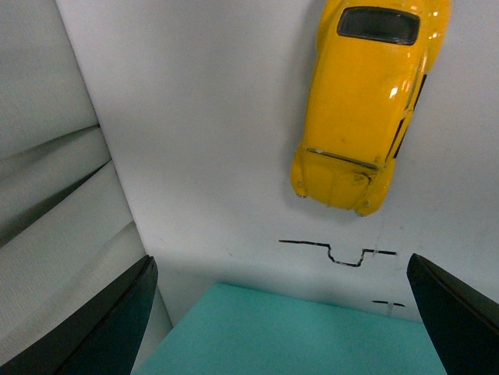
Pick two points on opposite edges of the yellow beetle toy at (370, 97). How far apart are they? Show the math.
Physical span ≈ 4.0 cm
Edge pixels: (312, 80), (413, 110)
Span in the image = √((413 - 312)² + (110 - 80)²) = 105 px
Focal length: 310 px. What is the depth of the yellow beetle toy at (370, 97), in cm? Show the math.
Distance = focal length × physical span / span in the image = 310 × 4.0 / 105 = 11.8 cm
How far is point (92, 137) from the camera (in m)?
0.216
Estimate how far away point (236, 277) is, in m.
0.238
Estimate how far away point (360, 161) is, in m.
0.122
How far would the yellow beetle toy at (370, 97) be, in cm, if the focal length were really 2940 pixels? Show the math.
Distance = focal length × physical span / span in the image = 2940 × 4.0 / 105 = 112.0 cm
